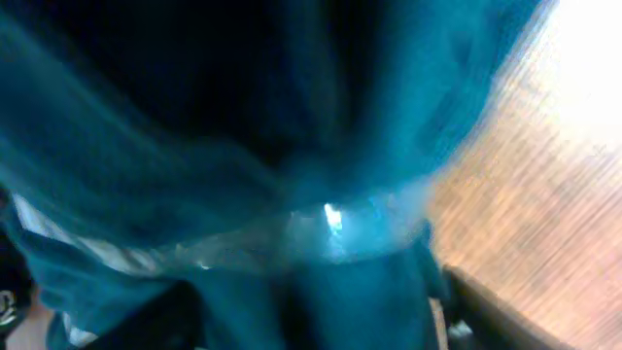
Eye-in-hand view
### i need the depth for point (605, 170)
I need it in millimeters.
Approx. 85 mm

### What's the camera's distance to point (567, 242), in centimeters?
Approx. 9.5 cm

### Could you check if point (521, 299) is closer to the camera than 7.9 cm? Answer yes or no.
No

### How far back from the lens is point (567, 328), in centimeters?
Approx. 10.6 cm

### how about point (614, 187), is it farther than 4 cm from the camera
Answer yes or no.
Yes

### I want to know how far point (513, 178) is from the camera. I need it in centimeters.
Approx. 9.3 cm

